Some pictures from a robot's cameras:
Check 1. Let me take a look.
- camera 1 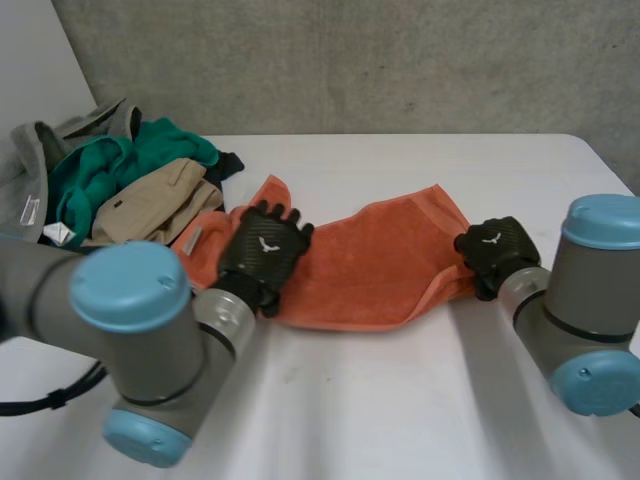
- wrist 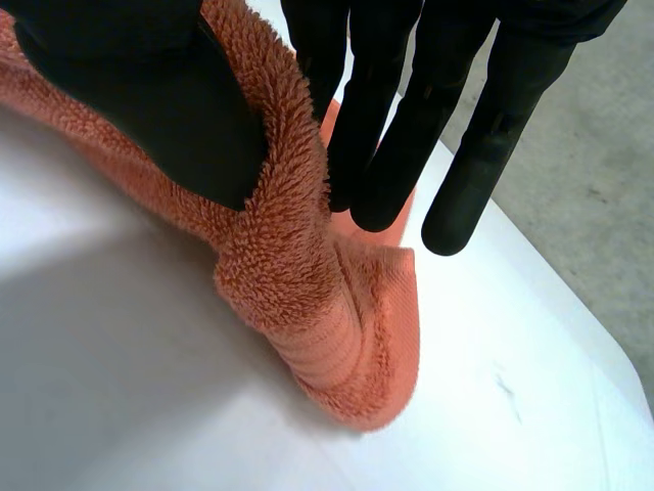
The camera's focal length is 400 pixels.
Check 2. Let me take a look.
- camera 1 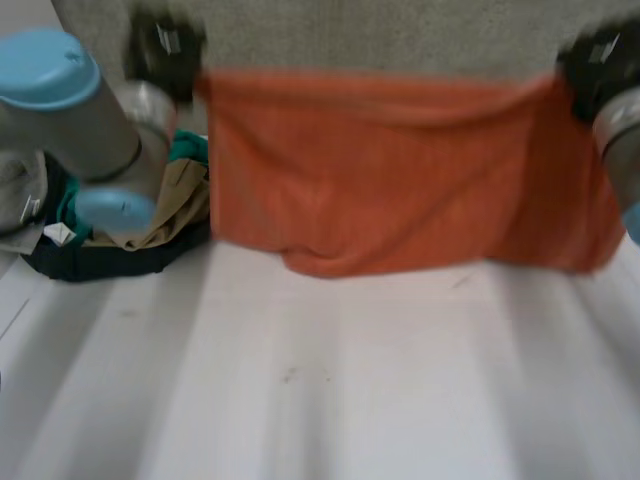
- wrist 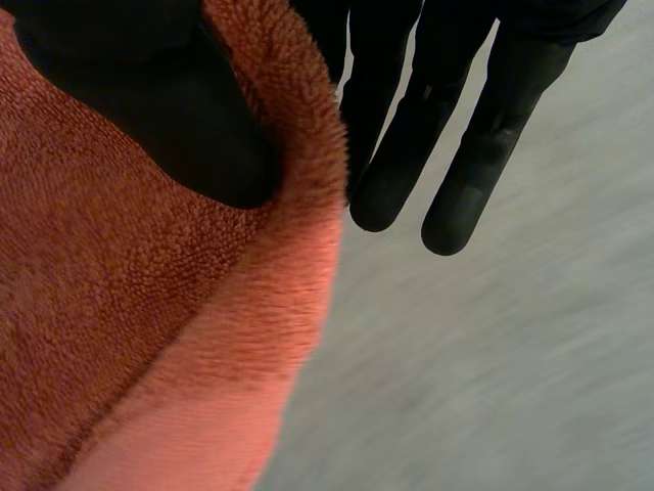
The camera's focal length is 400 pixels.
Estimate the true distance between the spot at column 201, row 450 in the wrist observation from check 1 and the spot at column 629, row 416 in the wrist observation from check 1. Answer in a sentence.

The segment joining the spot at column 201, row 450 in the wrist observation from check 1 and the spot at column 629, row 416 in the wrist observation from check 1 has a length of 49.1 centimetres.

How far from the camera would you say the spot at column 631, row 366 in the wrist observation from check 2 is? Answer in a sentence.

The spot at column 631, row 366 in the wrist observation from check 2 has a depth from the camera of 41.0 centimetres.

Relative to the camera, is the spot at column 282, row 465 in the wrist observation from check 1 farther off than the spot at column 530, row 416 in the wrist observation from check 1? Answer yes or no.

No.

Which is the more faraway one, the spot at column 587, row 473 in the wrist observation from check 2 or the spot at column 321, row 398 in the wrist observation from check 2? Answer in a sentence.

Given the spot at column 587, row 473 in the wrist observation from check 2 and the spot at column 321, row 398 in the wrist observation from check 2, the farther one from the lens is the spot at column 321, row 398 in the wrist observation from check 2.

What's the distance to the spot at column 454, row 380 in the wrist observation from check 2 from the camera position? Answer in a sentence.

The camera sees the spot at column 454, row 380 in the wrist observation from check 2 at a depth of 46.6 centimetres.

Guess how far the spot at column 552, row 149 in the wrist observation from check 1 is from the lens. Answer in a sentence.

The spot at column 552, row 149 in the wrist observation from check 1 appears at a camera distance of 55.9 centimetres.

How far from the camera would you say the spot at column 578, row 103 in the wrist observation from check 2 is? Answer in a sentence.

The camera sees the spot at column 578, row 103 in the wrist observation from check 2 at a depth of 44.8 centimetres.

